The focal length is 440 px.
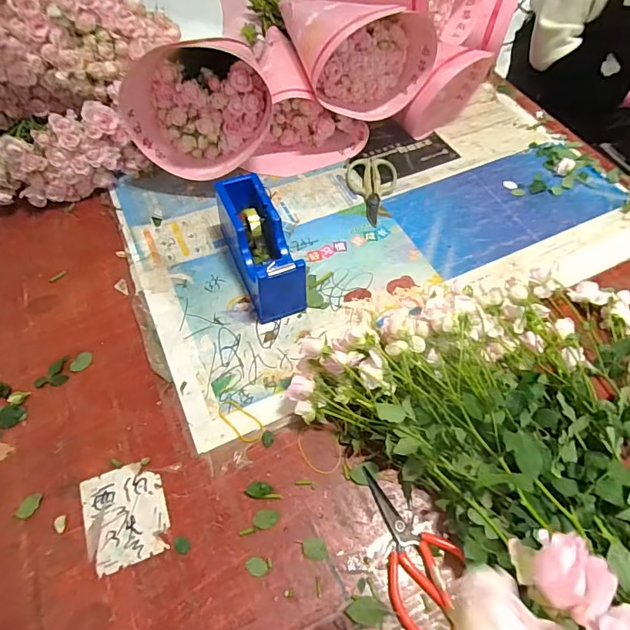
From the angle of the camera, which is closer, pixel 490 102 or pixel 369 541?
pixel 369 541

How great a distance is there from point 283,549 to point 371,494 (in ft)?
0.386

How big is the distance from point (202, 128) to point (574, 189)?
2.275 ft

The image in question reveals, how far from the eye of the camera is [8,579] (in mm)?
471

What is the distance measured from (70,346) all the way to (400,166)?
2.133 feet

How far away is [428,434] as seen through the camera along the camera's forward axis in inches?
19.61

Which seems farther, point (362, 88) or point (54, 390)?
point (362, 88)

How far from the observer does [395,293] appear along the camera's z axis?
0.685 m

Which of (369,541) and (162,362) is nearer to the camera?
(369,541)

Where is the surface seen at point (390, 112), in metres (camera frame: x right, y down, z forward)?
(0.147, -0.397, 0.854)

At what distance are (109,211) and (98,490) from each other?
18.41 inches

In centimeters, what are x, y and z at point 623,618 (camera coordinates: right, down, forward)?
(12.0, 11.8, 16.9)

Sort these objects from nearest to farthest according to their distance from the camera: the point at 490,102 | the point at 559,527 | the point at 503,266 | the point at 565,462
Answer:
1. the point at 559,527
2. the point at 565,462
3. the point at 503,266
4. the point at 490,102

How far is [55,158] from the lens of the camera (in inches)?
27.58

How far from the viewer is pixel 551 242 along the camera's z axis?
0.748 metres

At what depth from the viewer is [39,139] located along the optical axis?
27.15 inches

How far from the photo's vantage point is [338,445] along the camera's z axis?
1.803ft

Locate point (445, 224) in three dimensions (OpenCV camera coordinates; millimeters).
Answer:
(231, -160, 769)

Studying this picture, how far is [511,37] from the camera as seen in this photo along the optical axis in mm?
1195

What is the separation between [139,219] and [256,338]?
31.6 cm

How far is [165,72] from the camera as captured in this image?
2.294ft

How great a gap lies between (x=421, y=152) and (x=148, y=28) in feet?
1.782

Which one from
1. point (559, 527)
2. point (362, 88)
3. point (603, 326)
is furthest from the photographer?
point (362, 88)
